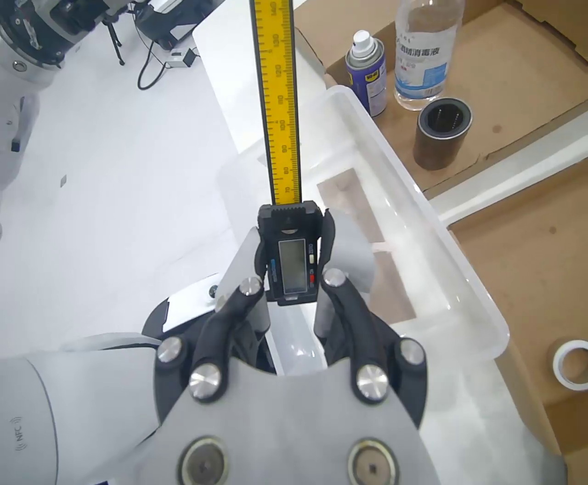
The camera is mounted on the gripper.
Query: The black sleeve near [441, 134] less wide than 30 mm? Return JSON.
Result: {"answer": false}
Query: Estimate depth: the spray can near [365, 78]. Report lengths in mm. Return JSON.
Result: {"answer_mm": 251}
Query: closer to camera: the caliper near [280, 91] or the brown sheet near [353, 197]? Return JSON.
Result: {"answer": "caliper"}
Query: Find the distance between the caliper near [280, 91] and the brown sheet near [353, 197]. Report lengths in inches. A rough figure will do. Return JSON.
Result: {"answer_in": 9}
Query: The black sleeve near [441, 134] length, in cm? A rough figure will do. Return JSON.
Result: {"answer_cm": 8}
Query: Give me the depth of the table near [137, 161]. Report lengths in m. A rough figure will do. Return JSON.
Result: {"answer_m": 1.77}
